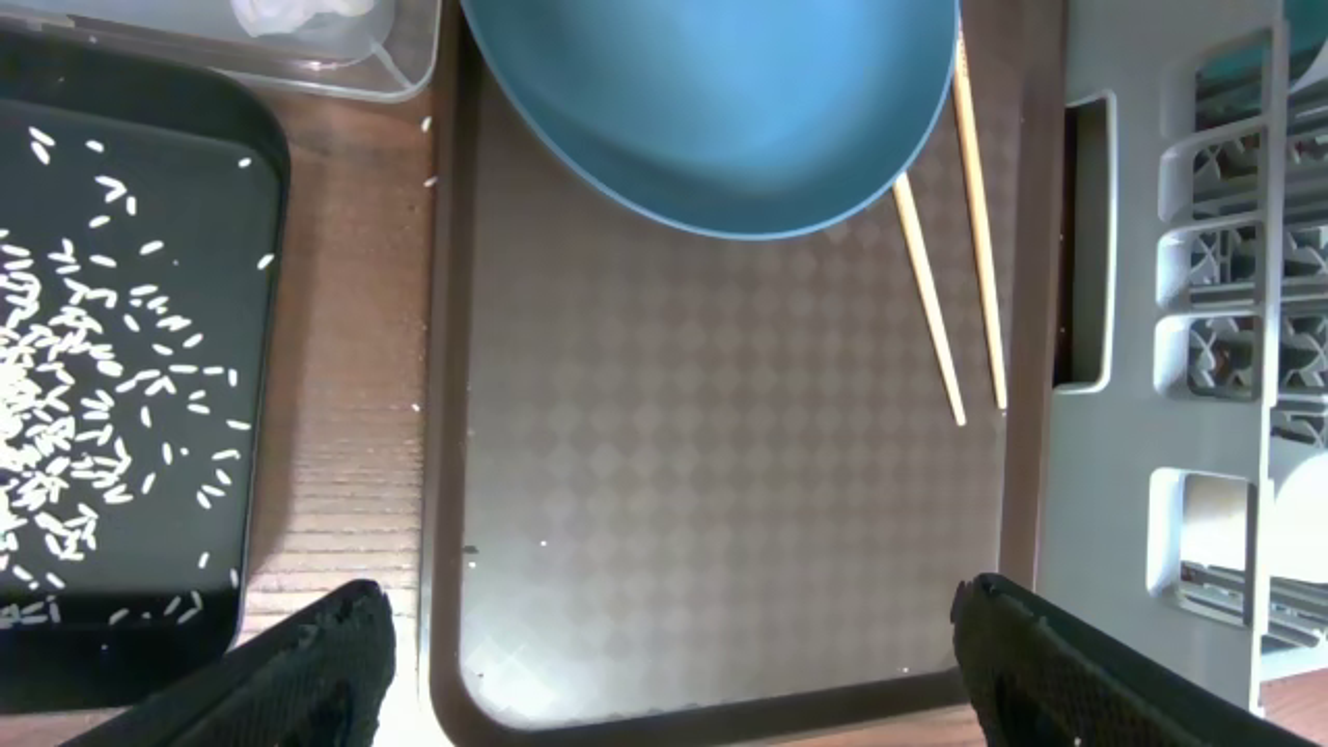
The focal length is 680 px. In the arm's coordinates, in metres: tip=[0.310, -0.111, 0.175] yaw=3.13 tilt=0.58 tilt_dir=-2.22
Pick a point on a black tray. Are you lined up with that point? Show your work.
Black tray: at (177, 123)
Going straight down, the gripper lands at: (498, 458)
Offset right in the picture ~ -0.106 m
Offset up in the picture ~ 0.116 m
Picture right, in the arm's axes = (cos(yaw), sin(yaw)) = (cos(3.13), sin(3.13)) = (-1.000, 0.012)
Picture up, in the arm's axes = (-sin(yaw), cos(yaw)) = (-0.012, -1.000)
Move = offset right * picture right + offset up * picture up = -0.106 * (-1.000, 0.012) + 0.116 * (-0.012, -1.000) = (0.105, -0.117) m
Target = tip + move = (0.310, -0.111) + (0.105, -0.117) = (0.415, -0.228) m
Distance to move = sqrt(0.105**2 + (-0.117)**2) = 0.157 m
Lined up (within 0.02 m)? 0.157 >= 0.02, so no
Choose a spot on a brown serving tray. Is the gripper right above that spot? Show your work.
Brown serving tray: at (721, 505)
Going straight down, the gripper lands at: (498, 458)
Offset right in the picture ~ 0.095 m
Offset up in the picture ~ -0.024 m
Picture right, in the arm's axes = (cos(yaw), sin(yaw)) = (cos(3.13), sin(3.13)) = (-1.000, 0.012)
Picture up, in the arm's axes = (-sin(yaw), cos(yaw)) = (-0.012, -1.000)
Move = offset right * picture right + offset up * picture up = 0.095 * (-1.000, 0.012) + (-0.024) * (-0.012, -1.000) = (-0.095, 0.025) m
Target = tip + move = (0.310, -0.111) + (-0.095, 0.025) = (0.215, -0.086) m
Distance to move = sqrt((-0.095)**2 + 0.025**2) = 0.098 m
Lined up (within 0.02 m)? 0.098 >= 0.02, so no
